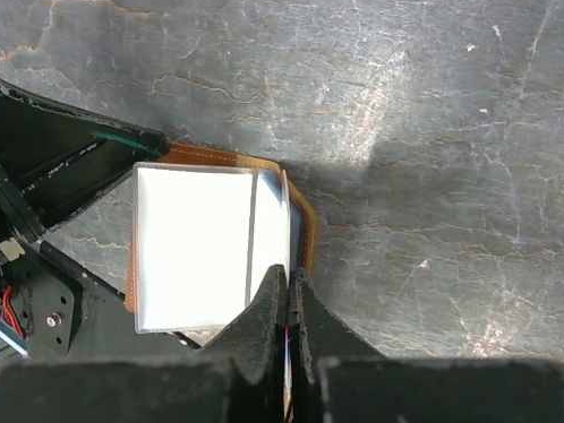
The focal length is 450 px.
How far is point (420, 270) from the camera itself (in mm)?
211

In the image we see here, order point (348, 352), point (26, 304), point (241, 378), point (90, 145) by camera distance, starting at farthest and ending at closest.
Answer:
point (26, 304), point (90, 145), point (348, 352), point (241, 378)

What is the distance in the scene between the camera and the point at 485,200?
190 mm

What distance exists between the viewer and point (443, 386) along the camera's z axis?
0.105 ft

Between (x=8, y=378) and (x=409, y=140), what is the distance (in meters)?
0.189

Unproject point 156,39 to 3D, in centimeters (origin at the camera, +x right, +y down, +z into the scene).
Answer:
(-6.9, -9.6, 25.0)

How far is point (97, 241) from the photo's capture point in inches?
12.39

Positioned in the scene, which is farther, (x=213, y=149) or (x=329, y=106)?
(x=213, y=149)

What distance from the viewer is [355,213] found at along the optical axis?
0.219 metres

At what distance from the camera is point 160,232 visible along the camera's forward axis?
235mm

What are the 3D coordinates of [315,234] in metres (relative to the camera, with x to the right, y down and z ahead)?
(0.017, 0.012, 0.229)

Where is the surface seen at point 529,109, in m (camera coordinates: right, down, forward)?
(0.099, -0.041, 0.174)

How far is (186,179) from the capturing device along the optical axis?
0.773ft

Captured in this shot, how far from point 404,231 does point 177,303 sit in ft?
0.415

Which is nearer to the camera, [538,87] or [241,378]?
[241,378]

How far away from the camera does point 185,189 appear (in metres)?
0.235

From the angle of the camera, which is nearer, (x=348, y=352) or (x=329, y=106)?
(x=348, y=352)

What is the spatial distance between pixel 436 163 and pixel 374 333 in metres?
0.094

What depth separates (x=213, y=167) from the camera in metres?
0.241

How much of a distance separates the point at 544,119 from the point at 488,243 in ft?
0.184

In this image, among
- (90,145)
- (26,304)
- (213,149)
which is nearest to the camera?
(90,145)

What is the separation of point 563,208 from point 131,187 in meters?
0.239

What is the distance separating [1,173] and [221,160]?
10.3 centimetres
